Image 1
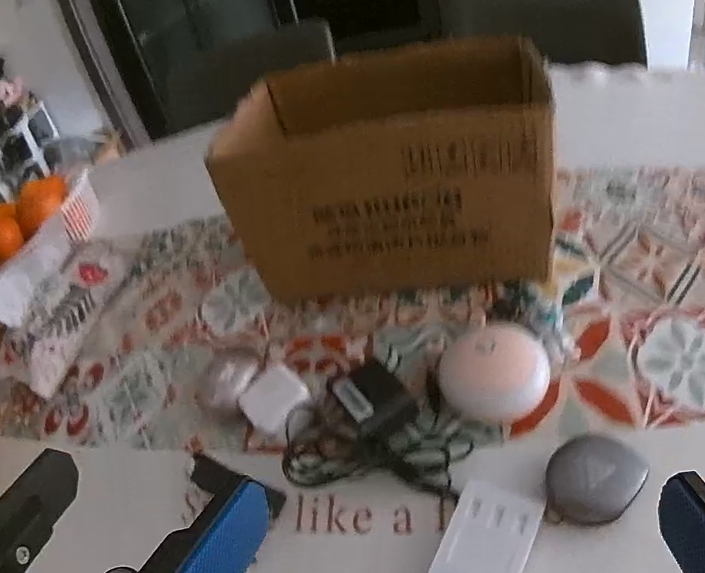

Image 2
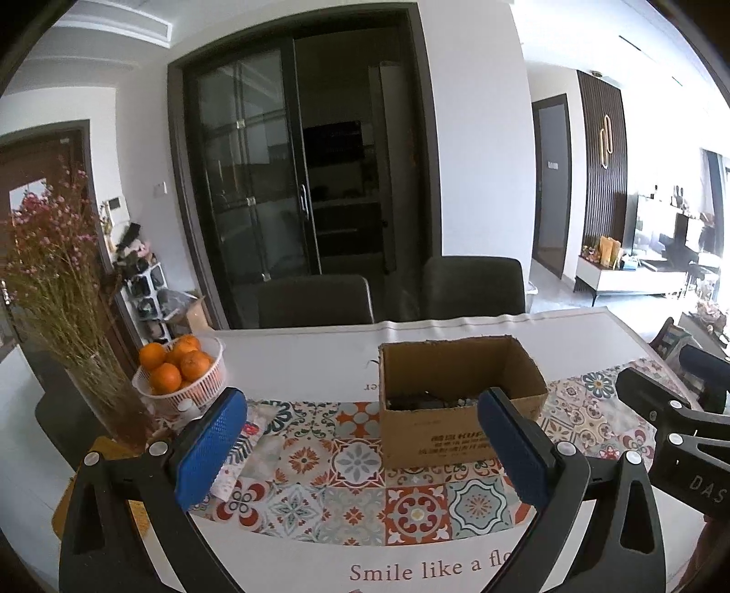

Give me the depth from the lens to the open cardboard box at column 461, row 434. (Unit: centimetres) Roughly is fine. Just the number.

34

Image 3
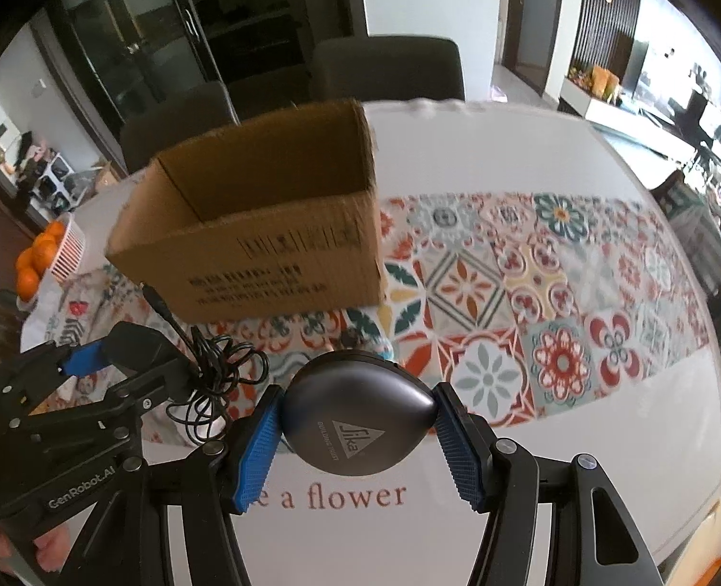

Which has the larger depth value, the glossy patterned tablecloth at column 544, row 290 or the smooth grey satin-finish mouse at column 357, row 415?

glossy patterned tablecloth

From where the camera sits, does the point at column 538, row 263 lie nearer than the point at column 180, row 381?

Nope

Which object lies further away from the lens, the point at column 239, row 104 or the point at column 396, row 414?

point at column 239, row 104

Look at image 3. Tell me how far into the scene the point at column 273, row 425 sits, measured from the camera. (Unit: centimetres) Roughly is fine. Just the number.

10

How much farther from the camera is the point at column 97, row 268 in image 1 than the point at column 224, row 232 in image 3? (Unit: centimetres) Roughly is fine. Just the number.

32

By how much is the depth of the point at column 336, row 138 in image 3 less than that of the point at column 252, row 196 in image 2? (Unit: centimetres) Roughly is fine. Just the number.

127

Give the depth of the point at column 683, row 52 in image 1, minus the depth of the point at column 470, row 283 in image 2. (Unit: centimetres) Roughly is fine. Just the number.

29

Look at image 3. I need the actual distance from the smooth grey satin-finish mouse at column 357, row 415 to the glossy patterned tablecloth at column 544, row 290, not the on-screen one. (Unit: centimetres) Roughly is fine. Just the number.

29

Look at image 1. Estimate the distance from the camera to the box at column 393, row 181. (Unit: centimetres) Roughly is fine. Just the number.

30

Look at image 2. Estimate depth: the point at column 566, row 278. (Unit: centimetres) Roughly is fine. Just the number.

249

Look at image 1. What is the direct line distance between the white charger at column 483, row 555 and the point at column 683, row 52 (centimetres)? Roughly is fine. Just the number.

173

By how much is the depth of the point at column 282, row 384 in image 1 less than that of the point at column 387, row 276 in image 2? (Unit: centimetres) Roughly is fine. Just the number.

157

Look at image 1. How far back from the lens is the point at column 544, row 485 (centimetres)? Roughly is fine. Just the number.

25

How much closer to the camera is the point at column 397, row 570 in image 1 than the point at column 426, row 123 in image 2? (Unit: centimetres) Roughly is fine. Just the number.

95

